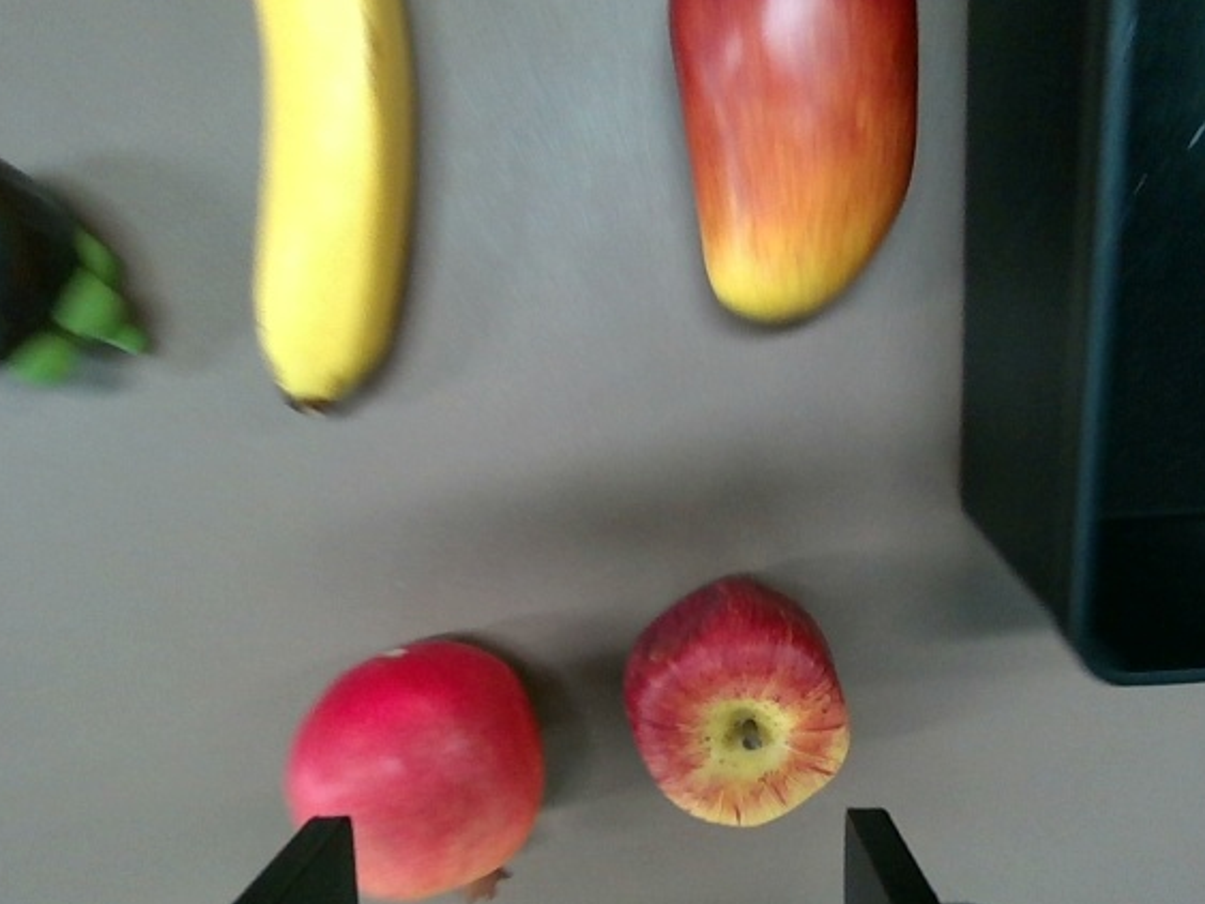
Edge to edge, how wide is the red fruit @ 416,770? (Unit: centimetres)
7.7 centimetres.

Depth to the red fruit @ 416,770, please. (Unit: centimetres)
23.5 centimetres.

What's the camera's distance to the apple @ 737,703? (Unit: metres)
0.235 metres.

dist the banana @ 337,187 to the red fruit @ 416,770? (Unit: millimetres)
161 millimetres.

